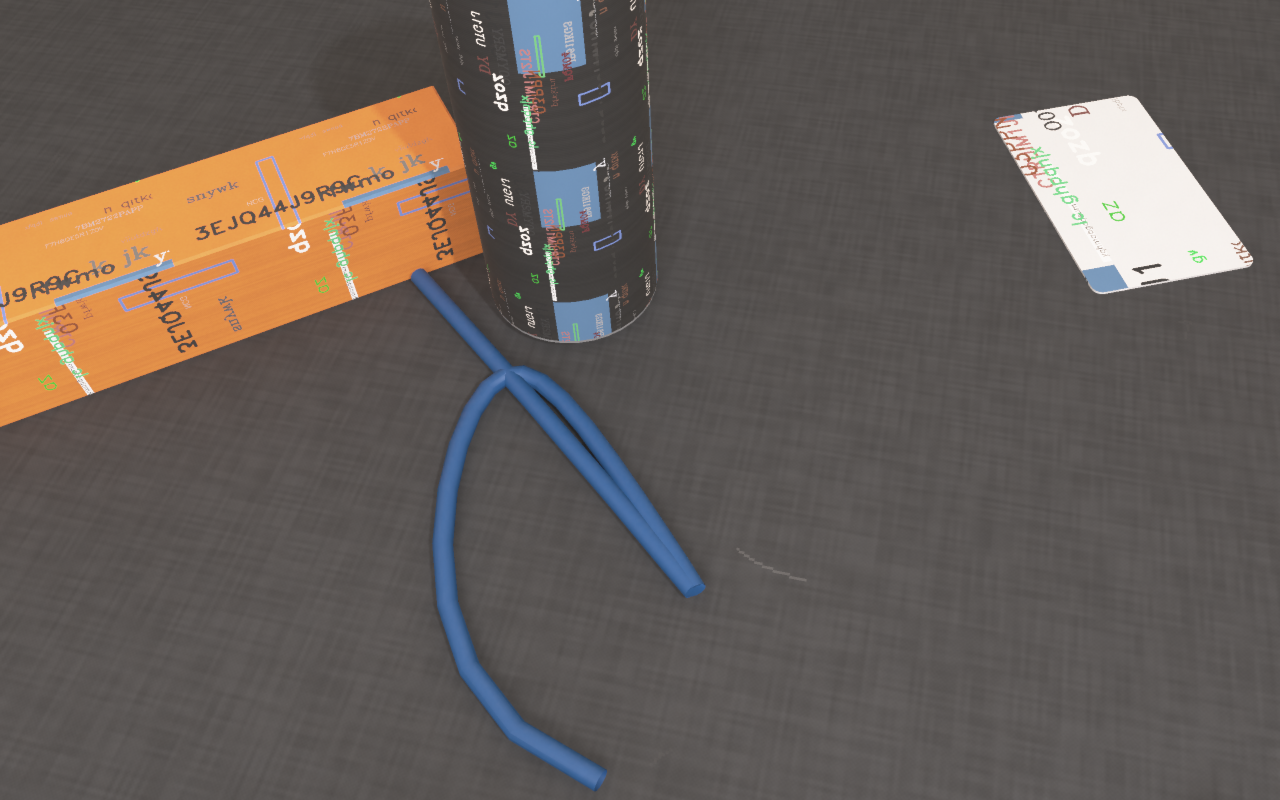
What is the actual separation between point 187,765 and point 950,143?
309 millimetres

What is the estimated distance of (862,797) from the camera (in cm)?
27.1

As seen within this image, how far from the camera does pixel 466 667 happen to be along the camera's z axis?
28.9cm

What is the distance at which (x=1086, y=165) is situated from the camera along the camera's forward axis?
395 mm

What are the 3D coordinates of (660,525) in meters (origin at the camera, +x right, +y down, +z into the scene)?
(0.006, 0.034, 0.311)

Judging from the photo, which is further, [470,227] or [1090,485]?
[470,227]

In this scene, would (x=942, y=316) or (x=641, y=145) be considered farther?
(x=942, y=316)

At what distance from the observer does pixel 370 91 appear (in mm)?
436

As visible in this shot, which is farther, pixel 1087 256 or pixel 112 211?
pixel 1087 256

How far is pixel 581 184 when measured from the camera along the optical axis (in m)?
0.30

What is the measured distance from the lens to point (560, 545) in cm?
31.5

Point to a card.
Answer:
(1120,195)

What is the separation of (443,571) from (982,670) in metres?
0.14

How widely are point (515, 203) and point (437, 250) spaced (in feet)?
0.23

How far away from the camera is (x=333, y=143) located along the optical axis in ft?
1.18

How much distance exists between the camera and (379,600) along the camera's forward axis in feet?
1.01

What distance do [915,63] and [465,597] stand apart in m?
0.27

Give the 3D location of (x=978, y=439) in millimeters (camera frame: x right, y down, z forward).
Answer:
(97, 11, 330)
